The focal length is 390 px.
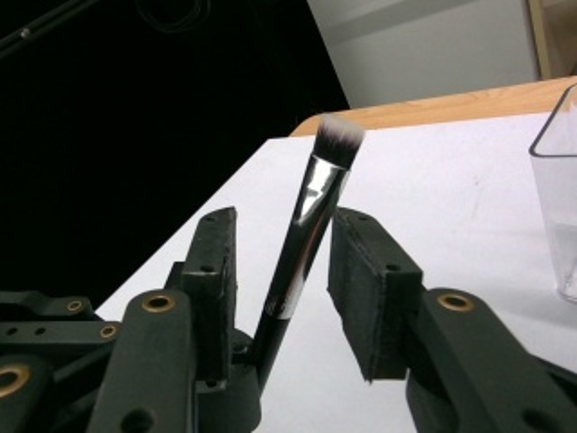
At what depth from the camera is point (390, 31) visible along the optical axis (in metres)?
1.496

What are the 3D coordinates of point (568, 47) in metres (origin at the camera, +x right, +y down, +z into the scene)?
(0.955, -0.578, 1.433)

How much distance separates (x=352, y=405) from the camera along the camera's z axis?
0.239m

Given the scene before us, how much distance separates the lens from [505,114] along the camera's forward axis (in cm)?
42.8

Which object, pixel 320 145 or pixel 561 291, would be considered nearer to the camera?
pixel 320 145

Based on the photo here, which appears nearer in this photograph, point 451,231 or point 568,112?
point 568,112

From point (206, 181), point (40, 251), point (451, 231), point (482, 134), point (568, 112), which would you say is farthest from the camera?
point (206, 181)

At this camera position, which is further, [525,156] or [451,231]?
[525,156]

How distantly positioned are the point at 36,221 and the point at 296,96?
41.39 inches

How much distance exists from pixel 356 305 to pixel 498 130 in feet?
1.160

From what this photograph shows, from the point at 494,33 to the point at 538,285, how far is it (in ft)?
4.395

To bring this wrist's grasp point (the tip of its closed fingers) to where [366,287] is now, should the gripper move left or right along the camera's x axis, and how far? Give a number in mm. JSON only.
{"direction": "right", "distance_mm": 18}

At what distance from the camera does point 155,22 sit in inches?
51.19

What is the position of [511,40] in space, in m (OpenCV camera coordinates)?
(0.700, -0.557, 1.305)

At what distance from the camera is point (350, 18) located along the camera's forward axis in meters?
1.547

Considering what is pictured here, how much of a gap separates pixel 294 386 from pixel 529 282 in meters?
0.161

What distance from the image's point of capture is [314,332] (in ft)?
0.963

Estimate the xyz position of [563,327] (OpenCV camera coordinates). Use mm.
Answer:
(146, 59, 223)

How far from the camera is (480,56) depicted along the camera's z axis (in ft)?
4.553

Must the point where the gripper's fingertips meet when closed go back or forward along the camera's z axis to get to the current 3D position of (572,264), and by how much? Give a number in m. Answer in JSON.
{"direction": "forward", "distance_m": 0.101}

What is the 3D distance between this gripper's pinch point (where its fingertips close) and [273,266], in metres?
0.270

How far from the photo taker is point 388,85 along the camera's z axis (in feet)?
5.443

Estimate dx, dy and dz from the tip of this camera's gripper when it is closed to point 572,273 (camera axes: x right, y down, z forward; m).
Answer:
(0.149, 0.023, 0.105)

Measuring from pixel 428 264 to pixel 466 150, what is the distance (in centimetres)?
14.1

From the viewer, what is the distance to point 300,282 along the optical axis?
0.093 m

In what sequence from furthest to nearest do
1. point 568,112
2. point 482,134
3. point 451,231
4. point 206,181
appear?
point 206,181, point 482,134, point 451,231, point 568,112
